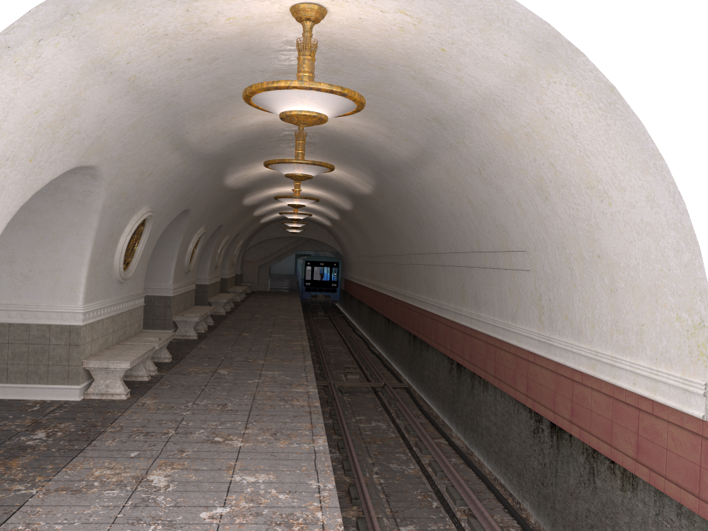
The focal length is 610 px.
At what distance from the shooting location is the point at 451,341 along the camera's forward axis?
434 inches

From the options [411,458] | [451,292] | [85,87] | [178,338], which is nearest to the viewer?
[85,87]

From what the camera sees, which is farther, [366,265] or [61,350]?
[366,265]

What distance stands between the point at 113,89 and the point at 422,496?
620 cm

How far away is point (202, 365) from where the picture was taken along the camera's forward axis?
35.5ft

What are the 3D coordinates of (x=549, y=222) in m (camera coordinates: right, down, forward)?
(2.01, -0.44, 6.32)

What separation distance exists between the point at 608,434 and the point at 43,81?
18.1 ft

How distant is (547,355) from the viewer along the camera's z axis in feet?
22.5

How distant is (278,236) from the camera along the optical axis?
32.5 metres

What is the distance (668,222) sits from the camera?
14.4 ft

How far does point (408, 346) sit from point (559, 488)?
8755mm

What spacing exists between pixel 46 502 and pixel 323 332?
832 inches

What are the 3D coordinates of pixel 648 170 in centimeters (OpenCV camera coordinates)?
(208, -67, 433)

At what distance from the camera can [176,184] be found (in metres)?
10.1

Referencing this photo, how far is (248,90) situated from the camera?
476cm

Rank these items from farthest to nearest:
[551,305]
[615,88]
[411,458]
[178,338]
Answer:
1. [178,338]
2. [411,458]
3. [551,305]
4. [615,88]

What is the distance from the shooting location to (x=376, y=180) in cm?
1220

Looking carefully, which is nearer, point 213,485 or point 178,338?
point 213,485

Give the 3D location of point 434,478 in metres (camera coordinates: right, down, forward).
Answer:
(1.13, 2.98, 8.60)

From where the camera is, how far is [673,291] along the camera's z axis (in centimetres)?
456

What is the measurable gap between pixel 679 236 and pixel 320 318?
28001 mm

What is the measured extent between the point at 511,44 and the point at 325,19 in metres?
1.62

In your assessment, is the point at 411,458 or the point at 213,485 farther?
the point at 411,458
